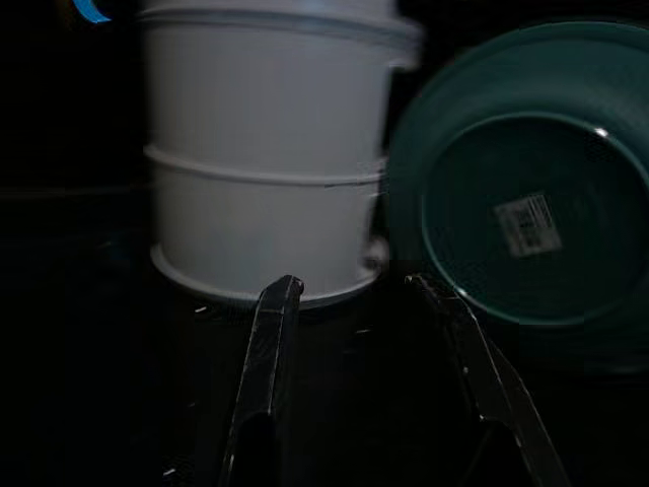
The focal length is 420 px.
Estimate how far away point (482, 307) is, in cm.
23.8
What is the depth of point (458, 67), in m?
0.276
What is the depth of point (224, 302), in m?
0.326
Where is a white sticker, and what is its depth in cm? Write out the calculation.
Location: (529, 224)
Opposite edges: (517, 199), (537, 254)
Apparent size = sqrt((537 - 517)^2 + (254 - 199)^2) = 59 px
Real size ≈ 3.6 cm
Distance = focal length * real size / apparent size = 420 * 3.6 / 59 = 25.6 cm
